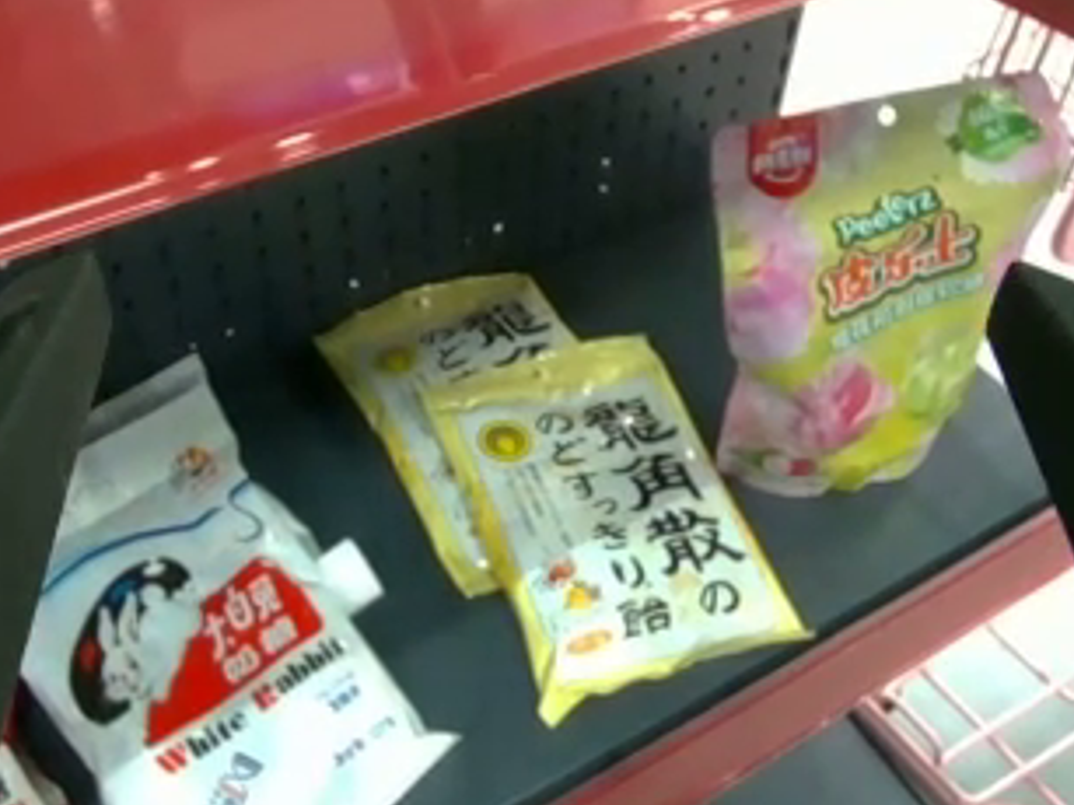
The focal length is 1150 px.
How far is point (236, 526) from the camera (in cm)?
51.3
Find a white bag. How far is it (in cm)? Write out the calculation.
Position in the image: (211, 684)
Edges: (71, 739), (323, 570)
Apparent size = sqrt((323 - 71)**2 + (739 - 570)**2) = 303 px
Real size ~ 12.2 cm
Depth = focal length * real size / apparent size = 1150 * 12.2 / 303 = 46.3 cm
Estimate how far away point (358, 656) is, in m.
0.49
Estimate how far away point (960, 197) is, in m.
0.51
